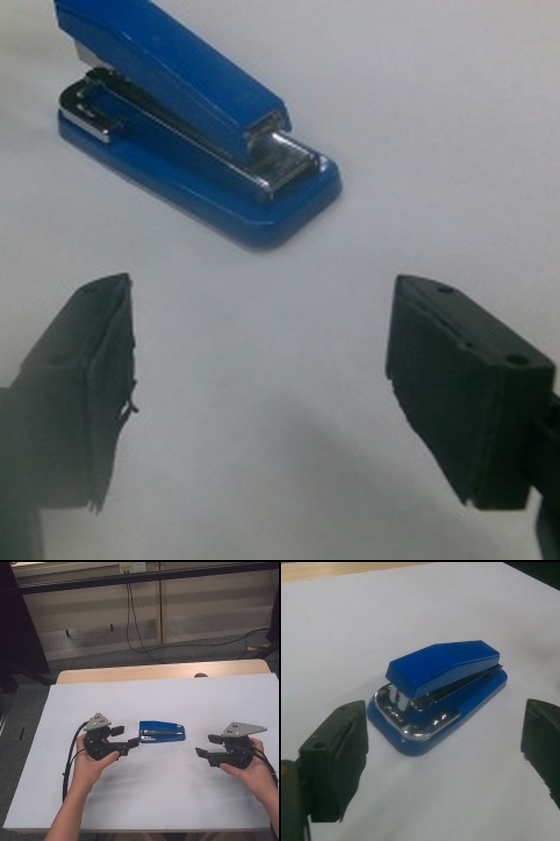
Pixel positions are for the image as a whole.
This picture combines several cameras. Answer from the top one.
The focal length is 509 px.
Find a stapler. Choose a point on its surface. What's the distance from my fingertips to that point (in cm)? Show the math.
Where the fingertips would meet: pixel (255, 308), depth ≈ 11.2 cm
Stapler: pixel (190, 110), depth ≈ 17.9 cm
Ahead = object depth − fingertip depth = 17.9 − 11.2 = 6.7 cm
Right of the fingertips ≈ -1.8 cm
Down from the fingertips ≈ -6.6 cm
Straight-line distance = √(ahead² + right² + down²) = √(6.7² + (-1.8)² + (-6.6)²) = 9.6 cm
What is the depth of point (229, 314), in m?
0.163
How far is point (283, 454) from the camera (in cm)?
13.2
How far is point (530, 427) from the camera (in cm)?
6.9
